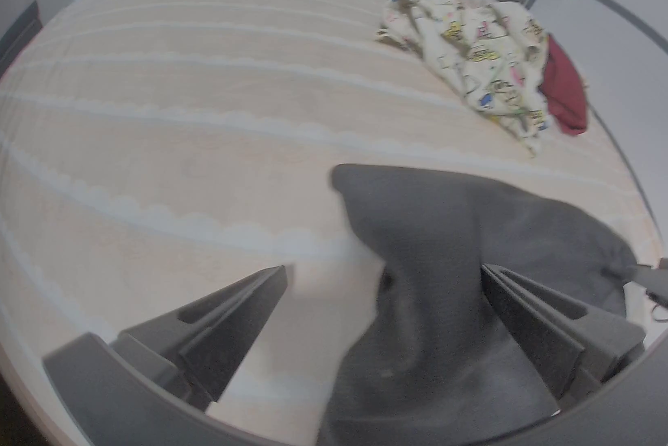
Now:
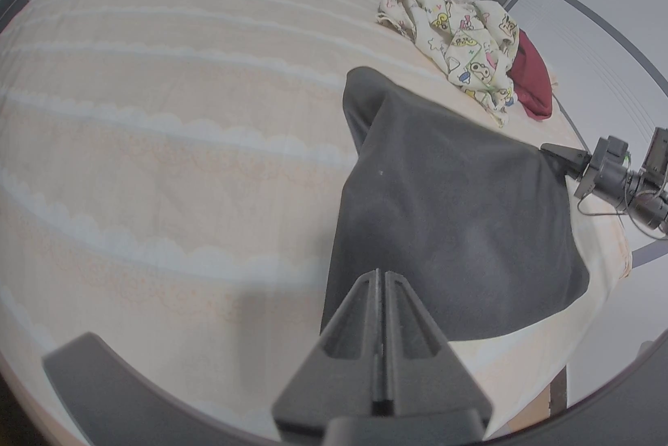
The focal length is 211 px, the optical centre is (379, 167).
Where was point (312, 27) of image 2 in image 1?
[295, 59]
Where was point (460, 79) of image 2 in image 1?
[480, 104]
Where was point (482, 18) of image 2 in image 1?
[503, 23]
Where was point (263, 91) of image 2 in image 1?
[223, 160]
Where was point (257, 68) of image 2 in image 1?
[220, 128]
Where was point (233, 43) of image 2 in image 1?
[199, 95]
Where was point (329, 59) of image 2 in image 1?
[309, 101]
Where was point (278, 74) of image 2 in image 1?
[243, 134]
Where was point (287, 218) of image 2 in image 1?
hidden
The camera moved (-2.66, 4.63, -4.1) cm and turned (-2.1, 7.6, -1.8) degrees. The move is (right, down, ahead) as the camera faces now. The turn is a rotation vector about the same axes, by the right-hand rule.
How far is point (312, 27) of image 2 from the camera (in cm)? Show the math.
Match in image 1: (295, 59)
Lens distortion: too large to triangulate
Depth by eye ≈ 21.6 cm
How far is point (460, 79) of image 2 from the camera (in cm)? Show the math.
Match in image 1: (480, 104)
Lens distortion: too large to triangulate
Depth by eye ≈ 28.0 cm
